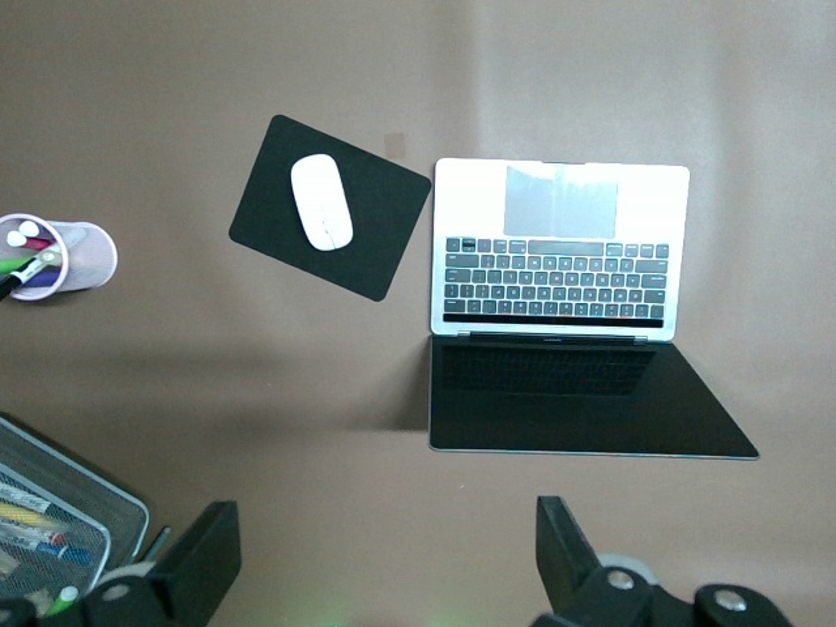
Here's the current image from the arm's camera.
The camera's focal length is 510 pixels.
Query: If this photo were mirrored horizontally, would the white mouse appear to the right or left of the laptop?
Result: right
Query: To get the white mouse sliding away from the laptop, which side of it do I hit, right or left, camera view?
Result: right
